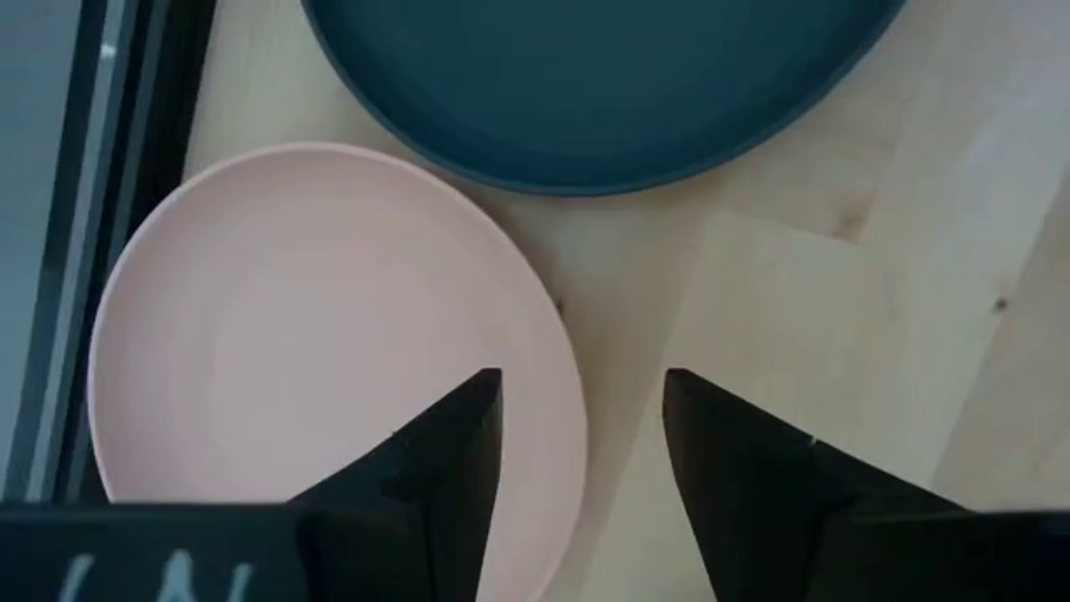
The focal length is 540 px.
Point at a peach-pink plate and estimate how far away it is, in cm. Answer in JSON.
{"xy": [321, 290], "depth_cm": 21.1}
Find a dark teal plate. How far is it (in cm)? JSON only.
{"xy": [562, 97], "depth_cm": 18.3}
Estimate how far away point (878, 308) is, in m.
0.172
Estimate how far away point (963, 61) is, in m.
0.161
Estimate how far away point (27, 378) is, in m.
0.240
